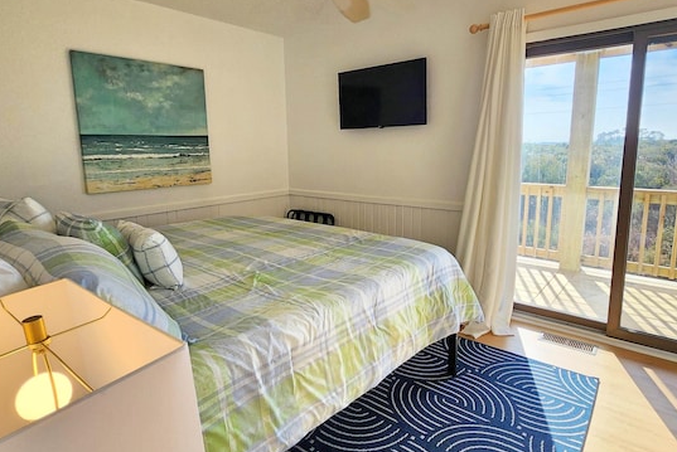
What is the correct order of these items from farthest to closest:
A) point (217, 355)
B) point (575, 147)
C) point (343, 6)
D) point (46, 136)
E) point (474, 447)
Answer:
point (575, 147), point (46, 136), point (343, 6), point (474, 447), point (217, 355)

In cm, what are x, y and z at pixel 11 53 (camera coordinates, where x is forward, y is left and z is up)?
(245, 202, 108)

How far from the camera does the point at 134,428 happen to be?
0.52m

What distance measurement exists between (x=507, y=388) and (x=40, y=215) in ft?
8.23

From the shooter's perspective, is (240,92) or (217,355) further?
(240,92)

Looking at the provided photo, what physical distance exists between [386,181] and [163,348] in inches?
116

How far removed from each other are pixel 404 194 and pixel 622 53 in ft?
6.27

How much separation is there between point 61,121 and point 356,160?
7.35 feet

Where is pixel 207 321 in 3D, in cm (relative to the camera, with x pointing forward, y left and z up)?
(139, 46, -33)

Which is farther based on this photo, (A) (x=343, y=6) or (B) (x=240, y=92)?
(B) (x=240, y=92)

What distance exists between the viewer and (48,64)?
2.59 meters

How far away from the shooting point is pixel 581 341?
2.54 meters

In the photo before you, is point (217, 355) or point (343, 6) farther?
point (343, 6)

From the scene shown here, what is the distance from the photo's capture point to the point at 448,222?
3.06 meters

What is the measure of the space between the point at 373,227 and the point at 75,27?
106 inches

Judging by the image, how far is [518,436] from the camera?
176 centimetres

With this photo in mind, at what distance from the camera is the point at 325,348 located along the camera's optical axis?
146 cm

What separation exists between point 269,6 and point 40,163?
1.98m

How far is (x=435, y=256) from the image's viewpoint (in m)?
2.09

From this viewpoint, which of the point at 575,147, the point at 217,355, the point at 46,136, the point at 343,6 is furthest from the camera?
the point at 575,147

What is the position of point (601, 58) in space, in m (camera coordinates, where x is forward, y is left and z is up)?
(2.87, -2.04, 1.30)

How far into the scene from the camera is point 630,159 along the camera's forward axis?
2306 millimetres

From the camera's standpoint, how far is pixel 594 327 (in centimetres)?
264
